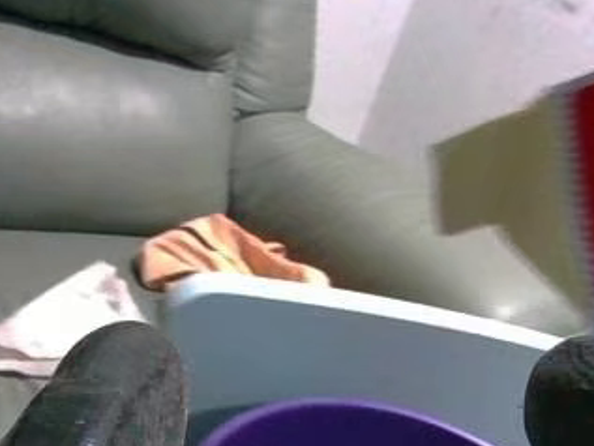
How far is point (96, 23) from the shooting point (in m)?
1.025

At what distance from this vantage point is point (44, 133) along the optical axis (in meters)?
0.952

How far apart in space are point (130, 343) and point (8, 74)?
940mm

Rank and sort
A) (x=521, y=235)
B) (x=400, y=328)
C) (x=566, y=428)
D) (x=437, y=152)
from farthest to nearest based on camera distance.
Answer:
(x=400, y=328)
(x=437, y=152)
(x=521, y=235)
(x=566, y=428)

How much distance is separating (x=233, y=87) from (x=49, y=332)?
55.6 cm

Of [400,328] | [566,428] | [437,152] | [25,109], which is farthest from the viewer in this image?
[25,109]

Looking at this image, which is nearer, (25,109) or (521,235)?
(521,235)

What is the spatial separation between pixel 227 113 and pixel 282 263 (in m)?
0.316

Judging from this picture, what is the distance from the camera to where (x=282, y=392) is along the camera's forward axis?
0.498 m

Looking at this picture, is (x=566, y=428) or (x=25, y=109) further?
(x=25, y=109)

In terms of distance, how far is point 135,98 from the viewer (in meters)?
1.043

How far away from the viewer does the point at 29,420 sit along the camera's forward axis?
0.232 ft

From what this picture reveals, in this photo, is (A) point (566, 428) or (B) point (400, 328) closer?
(A) point (566, 428)

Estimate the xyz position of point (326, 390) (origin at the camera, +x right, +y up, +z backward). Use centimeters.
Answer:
(2.0, -11.4, -50.7)

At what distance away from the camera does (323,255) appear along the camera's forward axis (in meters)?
0.999

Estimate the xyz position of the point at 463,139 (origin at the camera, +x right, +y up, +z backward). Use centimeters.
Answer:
(6.1, 3.0, -28.0)

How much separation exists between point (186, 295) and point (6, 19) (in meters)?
0.651

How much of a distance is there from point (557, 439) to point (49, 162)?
3.049 feet

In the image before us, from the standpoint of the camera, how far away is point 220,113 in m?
1.150

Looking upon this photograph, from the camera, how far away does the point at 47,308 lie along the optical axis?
0.775 m

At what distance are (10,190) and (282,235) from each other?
355 millimetres

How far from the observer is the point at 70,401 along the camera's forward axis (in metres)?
0.073

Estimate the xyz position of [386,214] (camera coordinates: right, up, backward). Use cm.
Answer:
(11.6, 0.9, -99.0)
